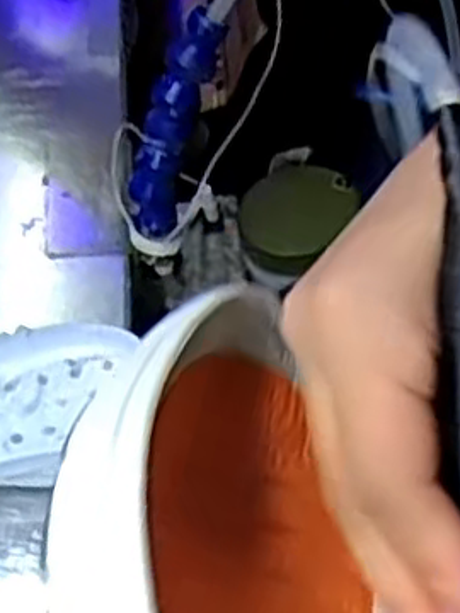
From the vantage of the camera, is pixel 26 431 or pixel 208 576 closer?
pixel 208 576

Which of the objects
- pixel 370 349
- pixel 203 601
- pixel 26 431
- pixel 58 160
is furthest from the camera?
pixel 58 160

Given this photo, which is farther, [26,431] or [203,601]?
[26,431]

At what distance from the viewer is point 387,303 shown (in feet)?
0.644

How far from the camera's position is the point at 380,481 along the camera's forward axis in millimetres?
196

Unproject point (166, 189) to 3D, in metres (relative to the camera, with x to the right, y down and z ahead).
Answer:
(-0.032, -0.058, 0.528)

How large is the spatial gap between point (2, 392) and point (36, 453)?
0.123 feet

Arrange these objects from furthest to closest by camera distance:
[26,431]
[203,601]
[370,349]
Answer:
[26,431] → [203,601] → [370,349]

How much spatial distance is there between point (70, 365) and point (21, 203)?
0.405 feet

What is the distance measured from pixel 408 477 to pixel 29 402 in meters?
0.317

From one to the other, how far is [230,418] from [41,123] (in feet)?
1.209

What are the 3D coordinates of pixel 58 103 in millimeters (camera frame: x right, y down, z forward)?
(-101, -119, 626)

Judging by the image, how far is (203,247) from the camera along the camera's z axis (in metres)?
0.623

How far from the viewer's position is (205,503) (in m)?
0.272

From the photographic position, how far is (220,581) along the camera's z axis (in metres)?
0.254

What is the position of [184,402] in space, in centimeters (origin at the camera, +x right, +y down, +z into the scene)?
(-1.2, 2.6, 28.3)

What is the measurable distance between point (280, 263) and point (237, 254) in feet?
0.104

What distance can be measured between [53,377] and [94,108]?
0.195 meters

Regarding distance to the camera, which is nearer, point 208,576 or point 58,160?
point 208,576

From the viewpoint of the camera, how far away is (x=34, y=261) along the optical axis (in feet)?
1.828

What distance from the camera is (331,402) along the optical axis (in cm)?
20.1

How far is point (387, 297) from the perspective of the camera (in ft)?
0.646

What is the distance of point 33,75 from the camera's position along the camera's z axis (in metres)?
0.637
